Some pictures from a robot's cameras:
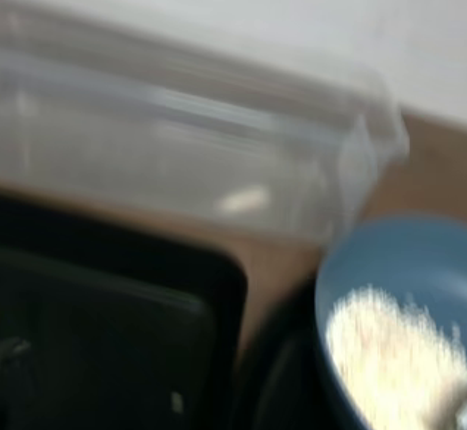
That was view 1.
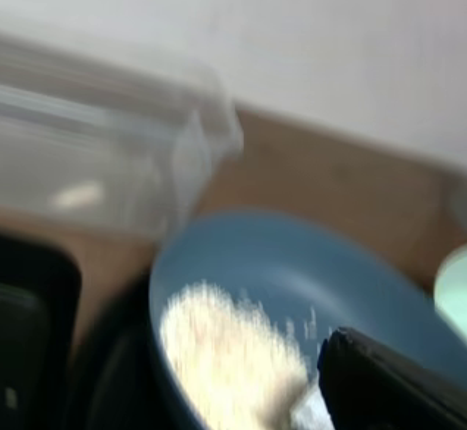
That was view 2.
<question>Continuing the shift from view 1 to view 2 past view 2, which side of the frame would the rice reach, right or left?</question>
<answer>left</answer>
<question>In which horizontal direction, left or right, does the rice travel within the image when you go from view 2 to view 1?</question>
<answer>right</answer>
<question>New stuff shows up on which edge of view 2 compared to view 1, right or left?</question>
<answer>right</answer>
